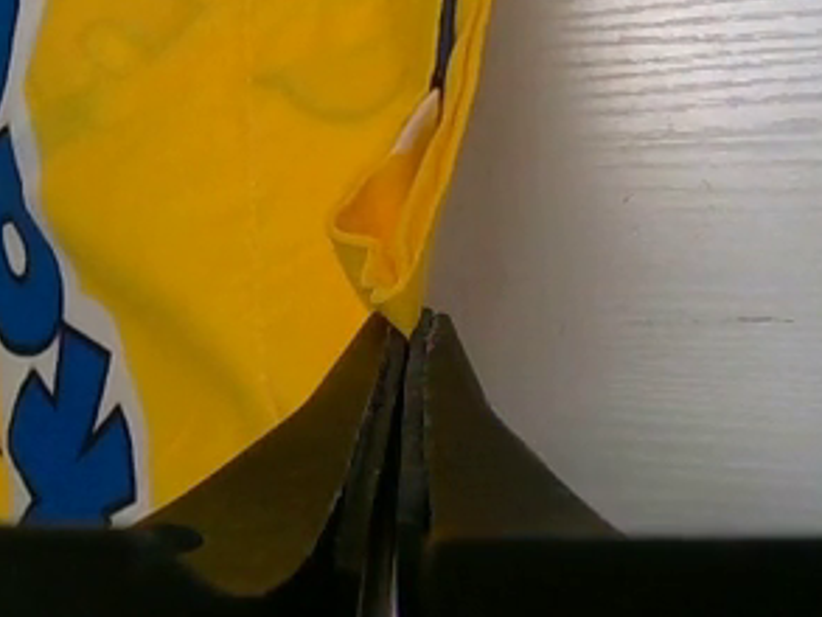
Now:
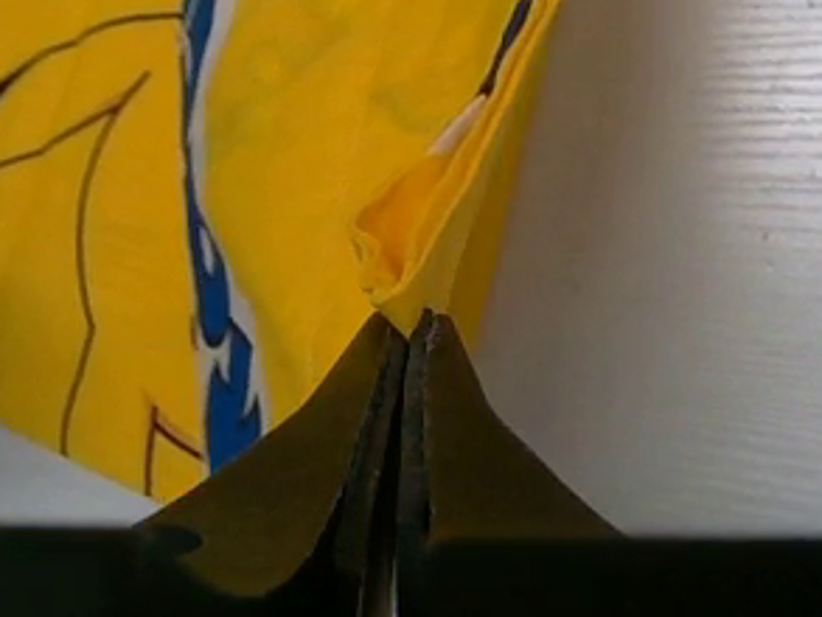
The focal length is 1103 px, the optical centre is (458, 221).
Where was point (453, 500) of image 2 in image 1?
on the gripper
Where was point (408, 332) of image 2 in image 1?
on the gripper
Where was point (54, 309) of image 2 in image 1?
out of view
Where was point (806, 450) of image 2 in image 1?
[686, 422]
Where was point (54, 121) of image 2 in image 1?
out of view
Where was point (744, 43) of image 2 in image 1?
out of view
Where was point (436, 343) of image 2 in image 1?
on the gripper
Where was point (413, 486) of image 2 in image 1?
on the gripper
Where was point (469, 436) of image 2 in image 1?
on the gripper
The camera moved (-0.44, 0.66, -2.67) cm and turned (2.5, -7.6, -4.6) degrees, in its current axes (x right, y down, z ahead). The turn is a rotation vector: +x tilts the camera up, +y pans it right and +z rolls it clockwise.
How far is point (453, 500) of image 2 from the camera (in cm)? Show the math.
Match in image 1: it moves with the camera, so can't triangulate
Depth by eye ≈ 8.4 cm
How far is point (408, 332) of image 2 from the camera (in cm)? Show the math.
Match in image 1: it moves with the camera, so can't triangulate
Depth by eye ≈ 13.6 cm
